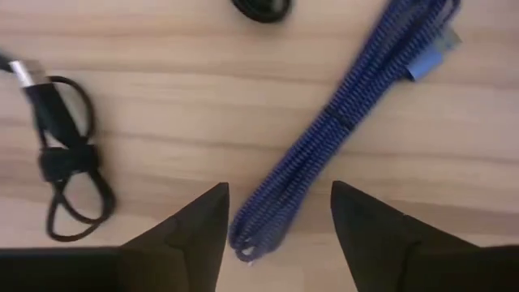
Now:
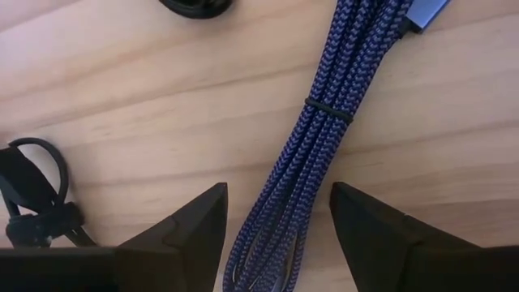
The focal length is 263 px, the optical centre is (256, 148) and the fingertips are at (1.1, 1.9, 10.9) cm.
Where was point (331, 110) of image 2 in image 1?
[342, 120]
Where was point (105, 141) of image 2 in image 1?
[137, 97]
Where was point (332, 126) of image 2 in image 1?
[340, 131]
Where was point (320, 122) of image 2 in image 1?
[332, 126]
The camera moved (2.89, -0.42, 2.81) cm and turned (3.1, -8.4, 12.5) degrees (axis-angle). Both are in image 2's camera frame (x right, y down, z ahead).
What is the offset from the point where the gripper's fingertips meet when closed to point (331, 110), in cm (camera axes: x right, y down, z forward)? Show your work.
Match in image 1: (342, 120)
Lens distortion: small
Without the rotation = (342, 120) rotated by (-3.1, 8.4, -12.5) degrees = (379, 110)
Shift in x = 379 - 331 = 48 px
Pixels from centre = 379 - 256 = 123 px
Depth = (focal length * move right - pixels from centre * move ahead) / shift = (263 * 2.89 - 123 * 2.81) / 48 = (760.07 - 345.63) / 48 = 414.44 / 48 = 8.6 cm
Right of the camera = (x - centre x) * depth / focal length = (331 - 256) * 8.6 / 263 = 2.5 cm
Down from the camera = (y - centre y) * depth / focal length = (110 - 148) * 8.6 / 263 = -1.2 cm
Offset = (right, down, depth) - fingertips = (2.5, -1.2, 8.6) - (1.1, 1.9, 10.9) = (1.4, -3.1, -2.3) cm
Would the fingertips close on that exact spot? no
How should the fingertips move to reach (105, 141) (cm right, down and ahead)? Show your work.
Match in image 1: (137, 97)
Lens distortion: small
Without the rotation = (137, 97) rotated by (-3.1, 8.4, -12.5) degrees = (175, 135)
Shift in x = 175 - 105 = 70 px
Pixels from centre = 175 - 256 = -81 px
Depth = (focal length * move right - pixels from centre * move ahead) / shift = (263 * 2.89 - (-81) * 2.81) / 70 = (760.07 - (-227.61)) / 70 = 987.68 / 70 = 14.1 cm
Right of the camera = (x - centre x) * depth / focal length = (105 - 256) * 14.1 / 263 = -8.1 cm
Down from the camera = (y - centre y) * depth / focal length = (141 - 148) * 14.1 / 263 = -0.4 cm
Offset = (right, down, depth) - fingertips = (-8.1, -0.4, 14.1) - (1.1, 1.9, 10.9) = (-9.2, -2.3, 3.2) cm
Would the fingertips close on that exact spot? no
